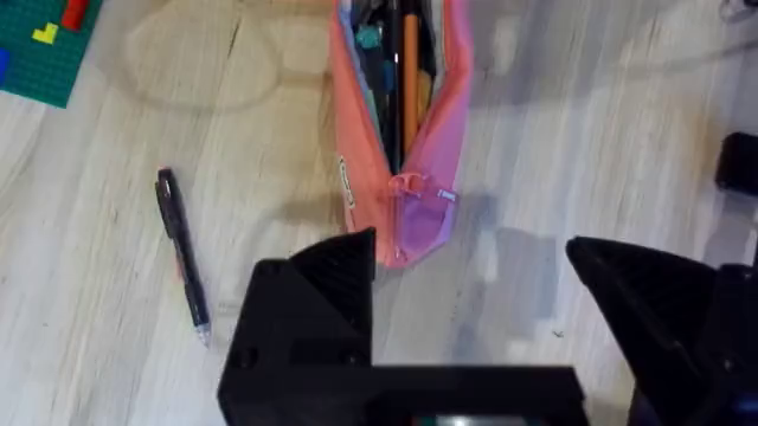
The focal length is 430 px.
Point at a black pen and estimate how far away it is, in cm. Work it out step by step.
Location: (167, 188)
Edge pixels: (162, 169), (202, 342)
Apparent size = √((202 − 162)² + (342 − 169)²) = 178 px
True size ≈ 14.1 cm
Depth = focal length × true size / apparent size = 430 × 14.1 / 178 = 34.1 cm
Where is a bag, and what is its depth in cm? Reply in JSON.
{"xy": [404, 202], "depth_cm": 25.8}
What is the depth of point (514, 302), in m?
0.34
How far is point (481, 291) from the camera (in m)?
0.34
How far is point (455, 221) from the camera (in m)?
0.34
